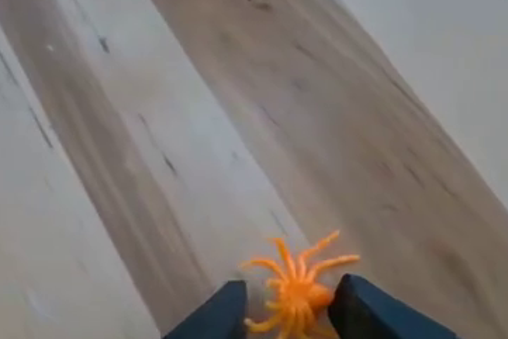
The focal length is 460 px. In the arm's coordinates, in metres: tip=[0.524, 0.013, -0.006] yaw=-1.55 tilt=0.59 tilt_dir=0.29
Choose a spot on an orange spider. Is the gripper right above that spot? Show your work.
Orange spider: pixel (293, 294)
Where the gripper would land: (302, 298)
Error right in the image ≈ -0.002 m
Error up in the image ≈ 0.001 m
Image right, in the arm's axes = (cos(yaw), sin(yaw)) = (cos(-1.55), sin(-1.55)) = (0.021, -1.000)
Image up, in the arm's axes = (-sin(yaw), cos(yaw)) = (1.000, 0.021)
Move = error right * image right + error up * image up = -0.002 * (0.021, -1.000) + 0.001 * (1.000, 0.021) = (0.001, 0.002) m
Goal = tip + move = (0.524, 0.013) + (0.001, 0.002) = (0.525, 0.015) m
Distance to move = sqrt(0.001^2 + 0.002^2) = 0.002 m
Lined up (within 0.02 m)? 0.002 < 0.02, so yes
